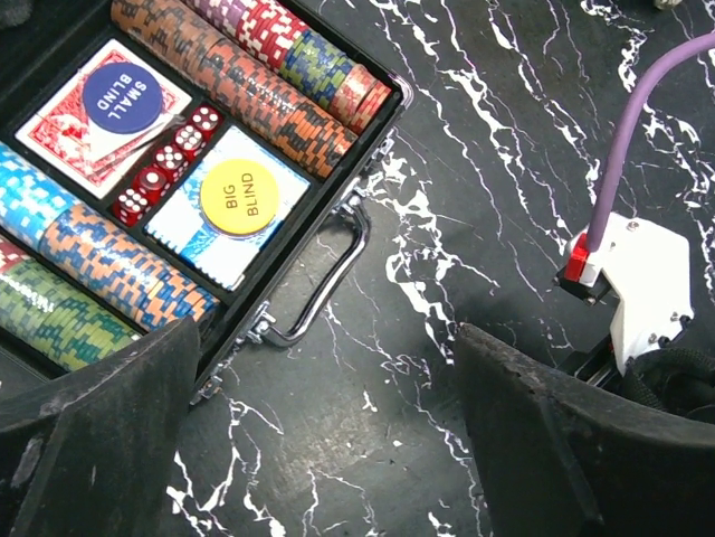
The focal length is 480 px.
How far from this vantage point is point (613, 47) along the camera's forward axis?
0.449m

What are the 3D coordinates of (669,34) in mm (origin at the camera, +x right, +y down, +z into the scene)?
(293, -220, 470)

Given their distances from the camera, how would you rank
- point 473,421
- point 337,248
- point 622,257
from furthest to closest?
point 337,248, point 622,257, point 473,421

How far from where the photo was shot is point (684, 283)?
0.849 feet

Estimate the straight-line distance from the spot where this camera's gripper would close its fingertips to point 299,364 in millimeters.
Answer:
188

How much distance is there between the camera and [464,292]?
1.212ft

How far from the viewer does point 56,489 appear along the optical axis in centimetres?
7.2

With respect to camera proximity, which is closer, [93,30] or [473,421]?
[473,421]

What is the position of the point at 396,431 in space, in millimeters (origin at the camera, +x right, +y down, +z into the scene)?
(26, 113, 338)

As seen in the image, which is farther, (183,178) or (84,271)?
(183,178)

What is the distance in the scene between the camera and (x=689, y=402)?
0.802 feet

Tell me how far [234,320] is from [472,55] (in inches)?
11.62

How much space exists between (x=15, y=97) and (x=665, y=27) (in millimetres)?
546

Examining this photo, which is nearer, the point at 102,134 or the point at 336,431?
the point at 102,134

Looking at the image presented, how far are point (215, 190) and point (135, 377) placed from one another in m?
0.211

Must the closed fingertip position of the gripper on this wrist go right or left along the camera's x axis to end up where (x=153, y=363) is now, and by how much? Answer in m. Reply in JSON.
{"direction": "left", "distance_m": 0.037}

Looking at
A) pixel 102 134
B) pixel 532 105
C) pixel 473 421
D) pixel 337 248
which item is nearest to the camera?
pixel 473 421

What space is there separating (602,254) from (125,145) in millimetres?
280

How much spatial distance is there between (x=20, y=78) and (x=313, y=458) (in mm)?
298

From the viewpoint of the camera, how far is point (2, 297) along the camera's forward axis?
0.247 metres

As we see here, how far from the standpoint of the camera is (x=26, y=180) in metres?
0.262

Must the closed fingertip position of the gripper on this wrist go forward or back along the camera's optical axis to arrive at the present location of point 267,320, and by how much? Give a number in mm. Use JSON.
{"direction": "forward", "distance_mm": 149}

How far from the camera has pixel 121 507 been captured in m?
0.095

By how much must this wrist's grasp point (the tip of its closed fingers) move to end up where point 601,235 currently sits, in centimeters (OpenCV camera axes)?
(13.4, -3.6, 10.1)

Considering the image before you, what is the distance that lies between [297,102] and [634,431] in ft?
0.938

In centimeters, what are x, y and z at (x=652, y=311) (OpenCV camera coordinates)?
(15.1, 2.2, 25.4)

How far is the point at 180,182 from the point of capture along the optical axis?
30.7cm
